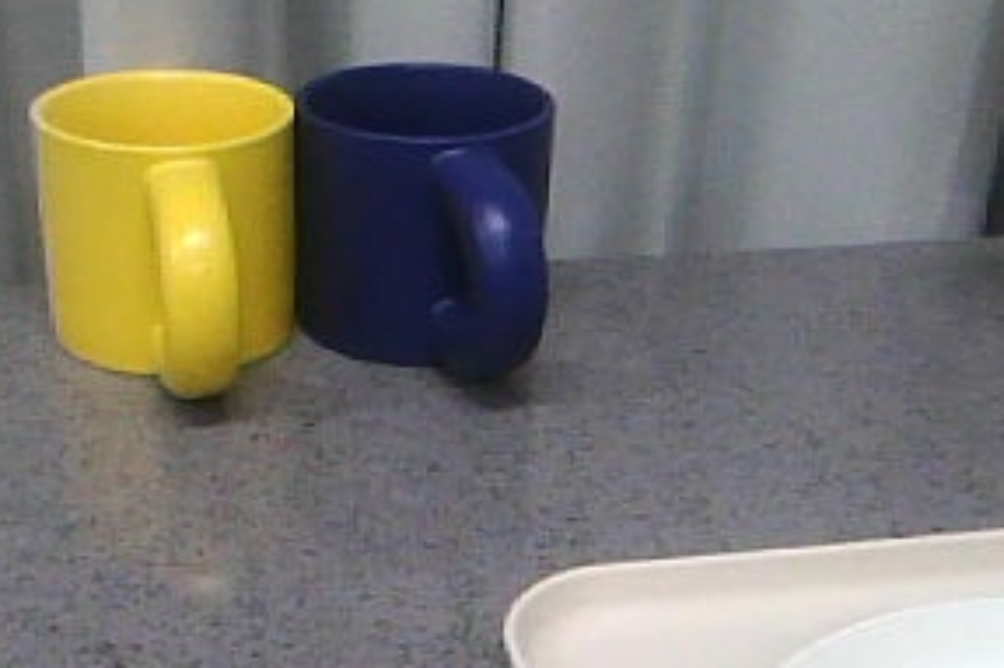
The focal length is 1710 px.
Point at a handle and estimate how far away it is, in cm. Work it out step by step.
Position in the image: (488, 327)
Edge pixels: (488, 380), (493, 156)
Span in the image = sqrt((493 - 488)**2 + (380 - 156)**2) = 224 px
Actual span ~ 7.1 cm
Depth = focal length * actual span / span in the image = 1710 * 7.1 / 224 = 54.2 cm
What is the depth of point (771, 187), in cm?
67.7
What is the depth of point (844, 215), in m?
0.680
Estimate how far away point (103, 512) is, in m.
0.505
